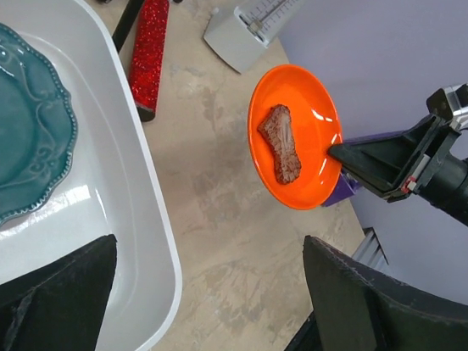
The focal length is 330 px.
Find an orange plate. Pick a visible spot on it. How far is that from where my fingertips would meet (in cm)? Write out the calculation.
Where the fingertips would meet: at (208, 243), depth ~ 14.8 cm
Orange plate: at (287, 85), depth ~ 35.1 cm
Ahead = object depth - fingertip depth = 35.1 - 14.8 = 20.3 cm
Right of the fingertips ~ 7.3 cm
Down from the fingertips ~ -13.5 cm
Total distance = sqrt(ahead**2 + right**2 + down**2) = sqrt(20.3**2 + 7.3**2 + (-13.5)**2) = 25.4 cm
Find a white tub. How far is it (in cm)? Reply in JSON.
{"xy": [108, 194], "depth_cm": 36.0}
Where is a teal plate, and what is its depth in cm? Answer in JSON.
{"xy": [13, 120], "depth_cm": 30.5}
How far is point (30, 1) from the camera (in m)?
0.307
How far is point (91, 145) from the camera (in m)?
0.362
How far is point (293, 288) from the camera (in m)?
0.547
